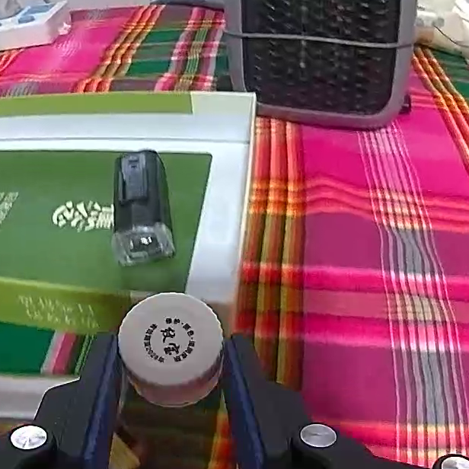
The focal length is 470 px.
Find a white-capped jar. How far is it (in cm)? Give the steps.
Location: (170, 349)
Endpoints: (155, 294), (192, 403)
Apparent size = √((192 - 155)² + (403 - 294)²) = 115 px
True size ≈ 3.0 cm
Depth = focal length · true size / apparent size = 470 · 3.0 / 115 = 12.3 cm
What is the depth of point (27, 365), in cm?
18.9
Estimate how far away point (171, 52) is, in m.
0.400
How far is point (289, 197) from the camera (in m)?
0.245
